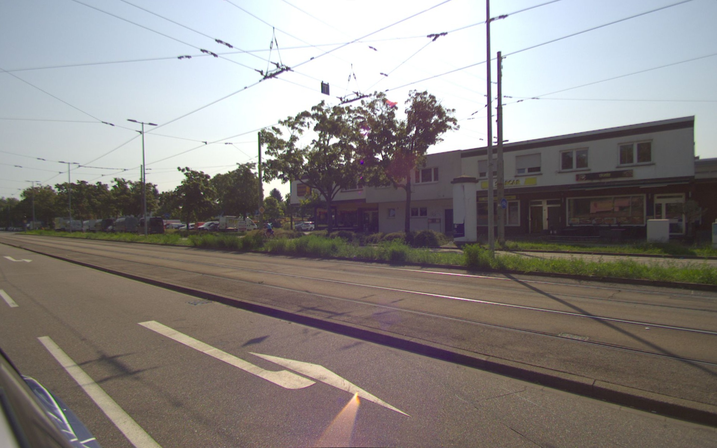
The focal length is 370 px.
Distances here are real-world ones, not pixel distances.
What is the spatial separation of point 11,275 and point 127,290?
632 cm

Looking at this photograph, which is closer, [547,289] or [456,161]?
[547,289]

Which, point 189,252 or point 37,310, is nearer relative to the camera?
point 37,310

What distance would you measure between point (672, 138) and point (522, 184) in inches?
332

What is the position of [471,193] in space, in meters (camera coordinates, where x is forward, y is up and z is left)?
(22.48, 1.69, -7.16)

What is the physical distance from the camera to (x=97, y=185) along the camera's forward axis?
251 ft

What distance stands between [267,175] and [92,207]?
62.2 metres

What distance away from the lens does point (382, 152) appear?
2526cm

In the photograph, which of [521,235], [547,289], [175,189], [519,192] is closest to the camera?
[547,289]

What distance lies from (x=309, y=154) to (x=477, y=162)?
13873 mm

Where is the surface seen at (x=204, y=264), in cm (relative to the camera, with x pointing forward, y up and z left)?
(1463, -161, 583)

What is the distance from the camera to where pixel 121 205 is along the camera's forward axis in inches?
2494

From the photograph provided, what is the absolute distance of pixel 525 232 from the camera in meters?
28.7

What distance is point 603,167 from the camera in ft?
77.3

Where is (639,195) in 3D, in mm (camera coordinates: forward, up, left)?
(23895, 1677, -18393)

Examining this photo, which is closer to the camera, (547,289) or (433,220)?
(547,289)

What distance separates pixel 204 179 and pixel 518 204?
39.4 m

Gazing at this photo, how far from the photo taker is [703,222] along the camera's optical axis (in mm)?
22126

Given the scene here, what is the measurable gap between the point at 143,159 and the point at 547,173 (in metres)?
32.3

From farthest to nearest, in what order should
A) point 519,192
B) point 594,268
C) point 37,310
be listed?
1. point 519,192
2. point 594,268
3. point 37,310

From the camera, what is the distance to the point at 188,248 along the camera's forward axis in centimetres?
2408

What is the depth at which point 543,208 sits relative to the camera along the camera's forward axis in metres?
28.5

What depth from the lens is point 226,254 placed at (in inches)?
768
